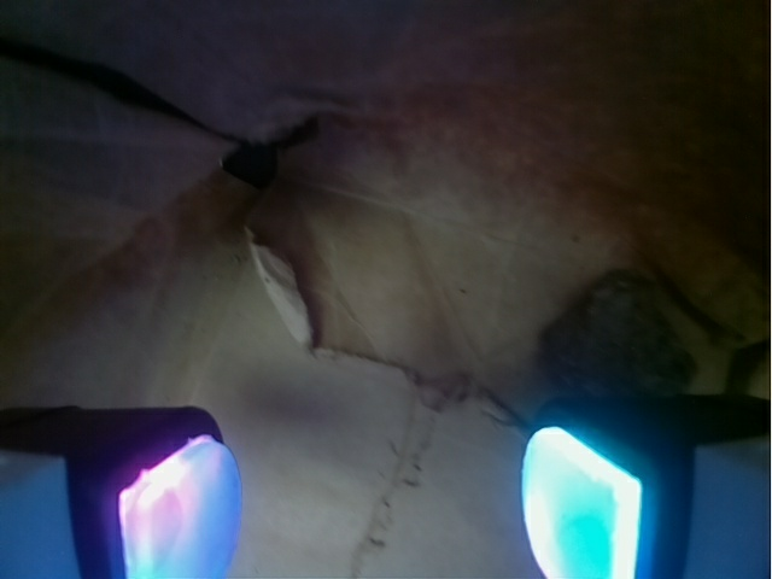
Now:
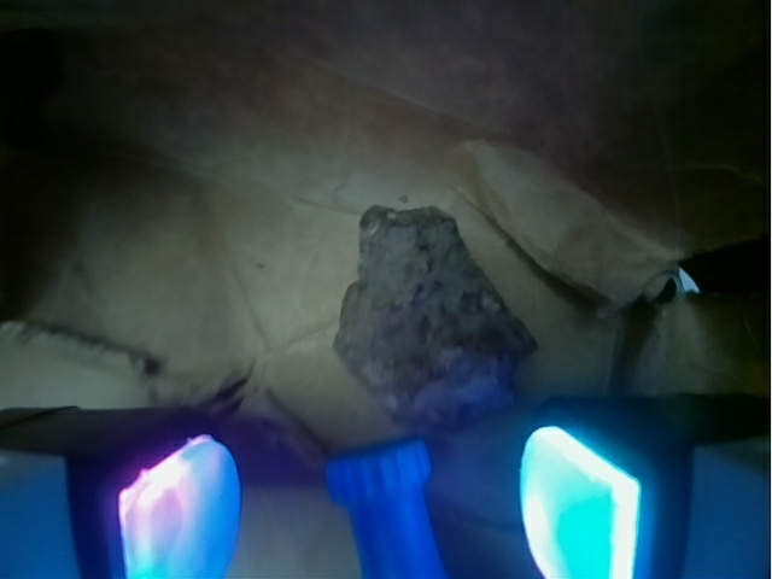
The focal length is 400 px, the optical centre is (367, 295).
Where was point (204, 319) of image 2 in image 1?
[429, 336]
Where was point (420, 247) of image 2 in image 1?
[635, 305]
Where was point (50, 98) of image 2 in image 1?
[293, 146]
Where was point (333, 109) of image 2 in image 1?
[534, 169]
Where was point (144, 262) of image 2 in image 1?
[378, 290]
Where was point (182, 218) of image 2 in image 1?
[400, 252]
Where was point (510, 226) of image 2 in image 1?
[667, 272]
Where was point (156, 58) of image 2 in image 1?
[398, 122]
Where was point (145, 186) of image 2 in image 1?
[366, 223]
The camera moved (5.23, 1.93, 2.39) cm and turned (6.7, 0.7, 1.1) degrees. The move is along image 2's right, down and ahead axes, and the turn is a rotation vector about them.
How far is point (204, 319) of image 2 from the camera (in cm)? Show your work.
Same point in image 1: (429, 336)
Lens distortion: small
Corrected for the turn = (429, 336) rotated by (-6.7, -0.7, -1.1) degrees = (426, 383)
Parallax in x = 426 − 204 = 222 px
Pixels from centre = 426 − 367 = 59 px
Depth = (focal length × move right − pixels from centre × move ahead) / parallax = (400 × 5.23 − 59 × 2.39) / 222 = (2092 − 141.01) / 222 = 1950.99 / 222 = 8.8 cm
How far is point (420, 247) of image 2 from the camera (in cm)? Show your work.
Same point in image 1: (635, 305)
Lens distortion: too large to triangulate
Estimated depth ≈ 6.6 cm
